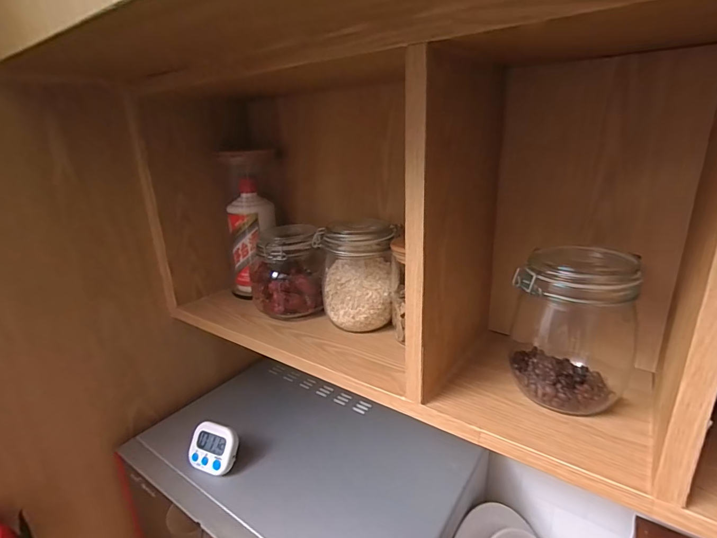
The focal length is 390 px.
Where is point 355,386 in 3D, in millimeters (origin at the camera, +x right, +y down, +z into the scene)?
(-3, 128, 427)

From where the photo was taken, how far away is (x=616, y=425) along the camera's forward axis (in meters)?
0.347

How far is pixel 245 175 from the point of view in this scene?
2.045ft

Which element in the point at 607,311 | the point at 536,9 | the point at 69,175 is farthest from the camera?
the point at 69,175

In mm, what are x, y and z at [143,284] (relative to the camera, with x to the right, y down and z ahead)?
(-326, 24, 596)

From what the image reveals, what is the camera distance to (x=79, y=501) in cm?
55.6

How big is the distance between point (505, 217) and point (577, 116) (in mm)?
126

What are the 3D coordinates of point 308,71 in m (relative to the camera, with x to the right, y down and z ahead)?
(-0.071, -0.283, 0.564)

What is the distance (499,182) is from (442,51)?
0.194m

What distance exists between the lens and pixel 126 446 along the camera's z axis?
0.571 m

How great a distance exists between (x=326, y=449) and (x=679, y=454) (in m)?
0.423

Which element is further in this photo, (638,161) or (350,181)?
(350,181)

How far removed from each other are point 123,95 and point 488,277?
538 millimetres

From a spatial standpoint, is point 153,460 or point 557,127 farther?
point 153,460

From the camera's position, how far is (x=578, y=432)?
34.4cm

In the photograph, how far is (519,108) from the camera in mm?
423

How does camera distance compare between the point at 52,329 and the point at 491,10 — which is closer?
the point at 491,10

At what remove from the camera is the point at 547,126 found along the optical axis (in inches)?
16.40

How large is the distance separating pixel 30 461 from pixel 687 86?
2.729 ft

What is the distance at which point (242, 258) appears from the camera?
634 millimetres

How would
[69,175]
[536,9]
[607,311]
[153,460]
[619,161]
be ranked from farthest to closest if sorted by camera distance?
[153,460], [69,175], [619,161], [607,311], [536,9]

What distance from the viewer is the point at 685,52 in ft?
1.076

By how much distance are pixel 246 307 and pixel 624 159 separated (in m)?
0.526
